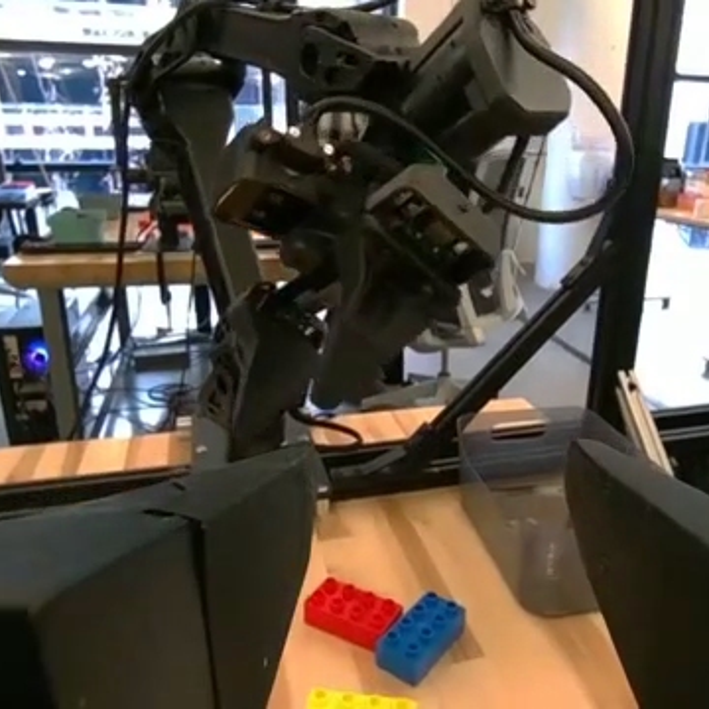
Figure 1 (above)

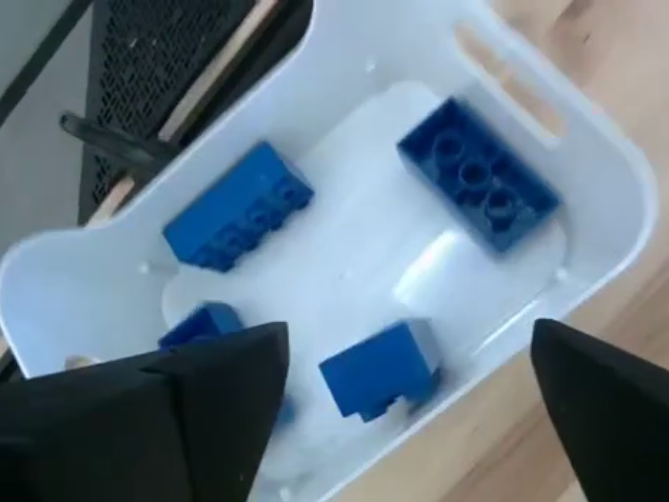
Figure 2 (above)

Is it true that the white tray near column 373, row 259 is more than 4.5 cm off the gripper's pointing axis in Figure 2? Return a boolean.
false

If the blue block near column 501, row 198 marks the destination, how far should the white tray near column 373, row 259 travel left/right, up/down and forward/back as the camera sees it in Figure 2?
4.9 cm right, 2.4 cm up, 3.8 cm back

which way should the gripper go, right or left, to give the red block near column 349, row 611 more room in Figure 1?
right

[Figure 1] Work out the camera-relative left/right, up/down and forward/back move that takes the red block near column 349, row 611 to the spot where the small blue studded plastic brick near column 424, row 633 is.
5.1 cm right, 0.8 cm down, 1.8 cm back

